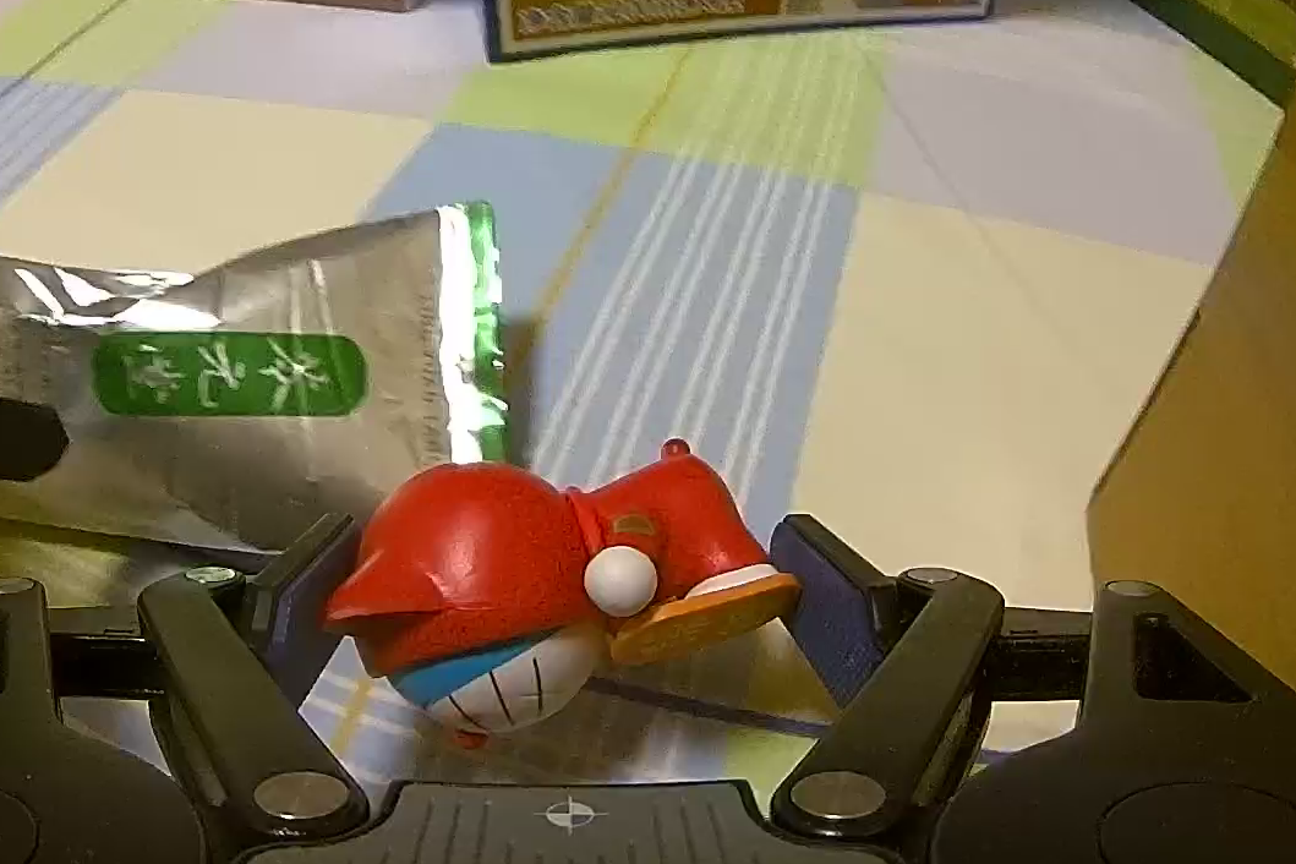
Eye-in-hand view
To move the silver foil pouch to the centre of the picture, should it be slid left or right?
right
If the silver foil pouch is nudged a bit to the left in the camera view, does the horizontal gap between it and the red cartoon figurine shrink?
no
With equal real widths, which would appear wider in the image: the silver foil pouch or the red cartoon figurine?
the red cartoon figurine
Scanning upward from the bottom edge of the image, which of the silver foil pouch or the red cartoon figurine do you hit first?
the red cartoon figurine
